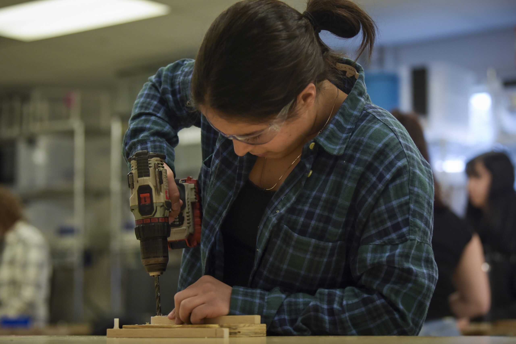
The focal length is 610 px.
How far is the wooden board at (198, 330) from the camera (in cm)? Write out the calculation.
Endpoints: (107, 329), (265, 327)
True span ≈ 27.7 cm
Span in pixels = sqrt((265 - 107)^2 + (329 - 327)^2) = 158 px
Distance from the camera = focal length * true span / span in pixels = 610 * 27.7 / 158 = 106.9 cm
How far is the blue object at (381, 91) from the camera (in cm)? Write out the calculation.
Endpoints: (388, 71), (388, 110)
True span ≈ 31.6 cm
Span in pixels = 110 - 71 = 39 px
Distance from the camera = focal length * true span / span in pixels = 610 * 31.6 / 39 = 494.3 cm
